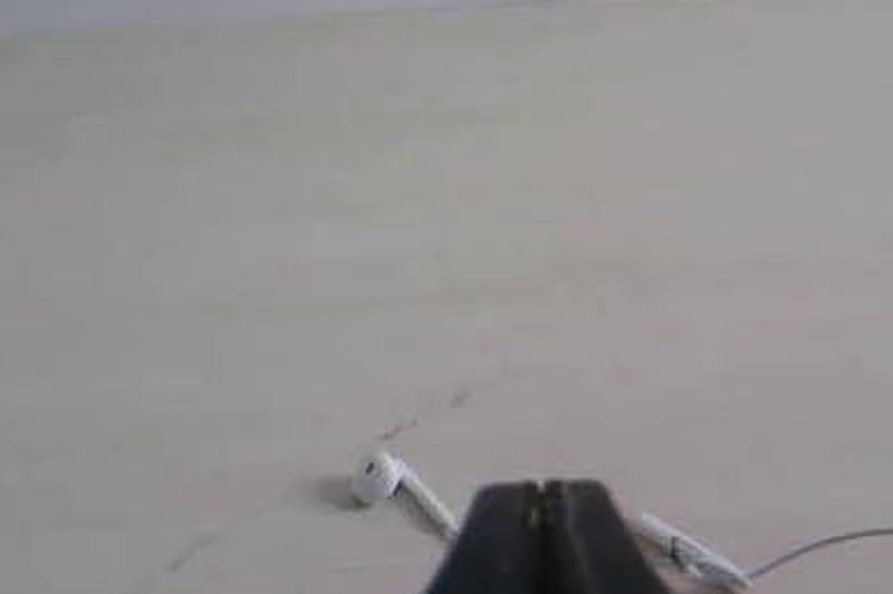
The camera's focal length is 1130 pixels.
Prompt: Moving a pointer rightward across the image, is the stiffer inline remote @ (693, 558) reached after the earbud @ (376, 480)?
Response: Yes.

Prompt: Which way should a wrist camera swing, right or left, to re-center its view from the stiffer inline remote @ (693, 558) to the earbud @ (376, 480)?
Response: Left.

